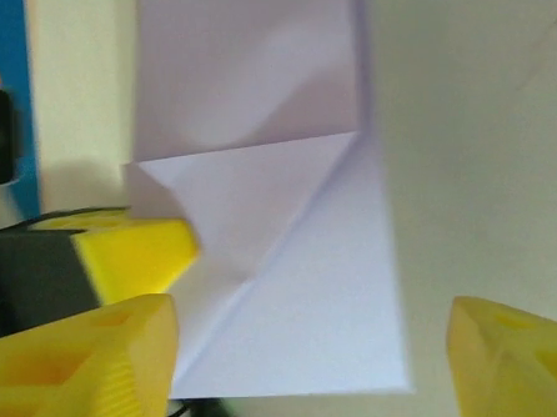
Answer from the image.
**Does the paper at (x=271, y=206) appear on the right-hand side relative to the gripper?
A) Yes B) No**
B

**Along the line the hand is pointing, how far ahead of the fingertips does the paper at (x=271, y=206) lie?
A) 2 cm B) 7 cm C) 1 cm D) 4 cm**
B

